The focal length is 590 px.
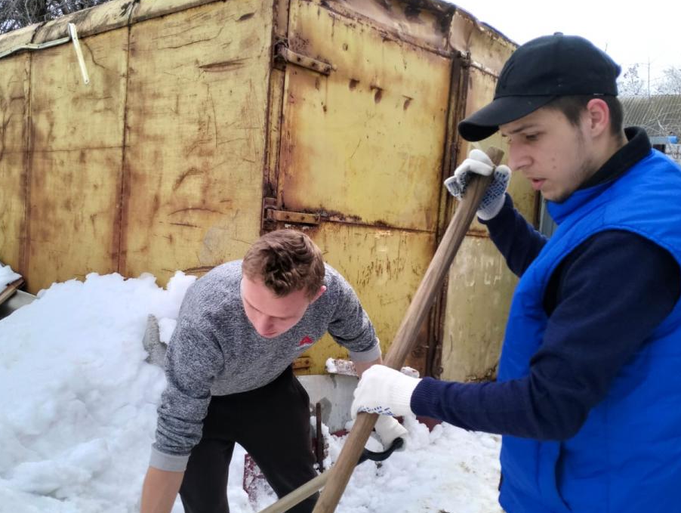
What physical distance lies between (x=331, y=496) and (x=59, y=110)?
386 cm

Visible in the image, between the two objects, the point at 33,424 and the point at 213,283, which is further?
the point at 33,424

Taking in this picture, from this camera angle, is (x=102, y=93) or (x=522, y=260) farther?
(x=102, y=93)

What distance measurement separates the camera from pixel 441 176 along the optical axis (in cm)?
440

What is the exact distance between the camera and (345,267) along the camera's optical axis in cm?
372

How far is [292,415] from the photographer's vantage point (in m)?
2.39

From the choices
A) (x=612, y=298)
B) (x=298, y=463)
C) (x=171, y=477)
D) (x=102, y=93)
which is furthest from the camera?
(x=102, y=93)

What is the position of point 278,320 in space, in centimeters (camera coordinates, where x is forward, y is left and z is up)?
(181, 19, -20)

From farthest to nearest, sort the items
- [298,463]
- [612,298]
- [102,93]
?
[102,93]
[298,463]
[612,298]

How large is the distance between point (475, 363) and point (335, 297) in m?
3.24

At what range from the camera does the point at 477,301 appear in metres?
5.05

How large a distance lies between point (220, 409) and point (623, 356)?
1516mm

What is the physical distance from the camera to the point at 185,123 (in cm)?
354

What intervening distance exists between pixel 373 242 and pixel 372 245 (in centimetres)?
2

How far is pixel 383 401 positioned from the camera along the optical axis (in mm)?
1677

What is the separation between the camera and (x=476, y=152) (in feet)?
7.42

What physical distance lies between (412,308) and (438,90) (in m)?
2.69

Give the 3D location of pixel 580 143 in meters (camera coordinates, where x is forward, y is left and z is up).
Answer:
(1.38, -0.54, 0.26)

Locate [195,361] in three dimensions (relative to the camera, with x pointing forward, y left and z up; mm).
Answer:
(1831, 461, -335)

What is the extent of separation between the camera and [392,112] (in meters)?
3.95

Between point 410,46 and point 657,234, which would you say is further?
point 410,46

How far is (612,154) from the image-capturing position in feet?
4.59

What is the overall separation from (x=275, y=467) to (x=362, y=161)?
207 centimetres
